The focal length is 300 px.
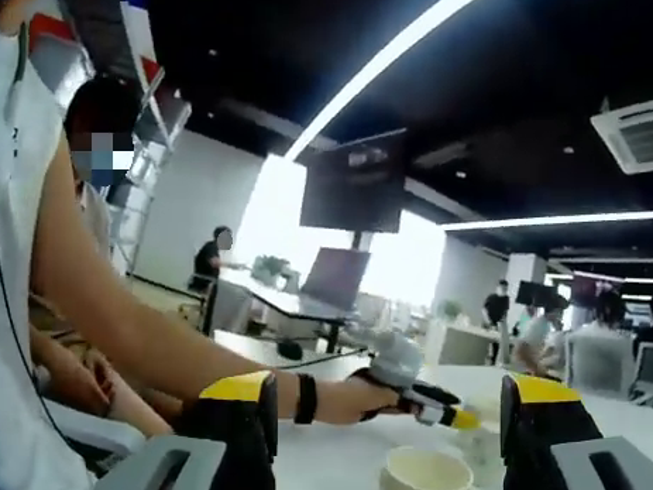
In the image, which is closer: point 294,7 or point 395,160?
point 395,160

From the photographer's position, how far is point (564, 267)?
505.3cm

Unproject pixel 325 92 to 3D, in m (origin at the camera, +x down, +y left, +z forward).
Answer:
(-1.808, 0.080, 3.246)

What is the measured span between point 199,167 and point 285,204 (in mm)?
1763

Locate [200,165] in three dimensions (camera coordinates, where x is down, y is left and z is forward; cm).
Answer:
(-138.9, 232.2, 495.5)

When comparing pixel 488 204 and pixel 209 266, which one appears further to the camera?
pixel 488 204

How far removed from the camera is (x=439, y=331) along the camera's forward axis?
4.216 meters

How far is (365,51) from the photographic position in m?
2.394

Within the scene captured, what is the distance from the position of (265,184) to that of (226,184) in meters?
0.738

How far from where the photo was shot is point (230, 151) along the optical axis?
16.963 feet

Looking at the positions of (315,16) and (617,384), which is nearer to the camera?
(617,384)

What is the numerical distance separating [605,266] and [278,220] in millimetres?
6579

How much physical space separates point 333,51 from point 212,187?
335.1cm

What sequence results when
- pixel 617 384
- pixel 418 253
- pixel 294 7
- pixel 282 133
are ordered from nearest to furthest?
1. pixel 617 384
2. pixel 294 7
3. pixel 282 133
4. pixel 418 253

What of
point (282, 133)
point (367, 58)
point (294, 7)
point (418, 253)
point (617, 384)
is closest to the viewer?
point (617, 384)

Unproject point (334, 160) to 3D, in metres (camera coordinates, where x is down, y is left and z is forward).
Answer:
(-0.369, -0.030, 1.273)

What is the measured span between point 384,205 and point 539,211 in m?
4.499

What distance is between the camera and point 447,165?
400.2cm

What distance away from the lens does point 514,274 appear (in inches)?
218.05

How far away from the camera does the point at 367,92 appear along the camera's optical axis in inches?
120.65

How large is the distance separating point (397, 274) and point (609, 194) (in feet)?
13.528

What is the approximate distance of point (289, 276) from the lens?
2.846 m

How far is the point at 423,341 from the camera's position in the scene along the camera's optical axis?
4496 millimetres
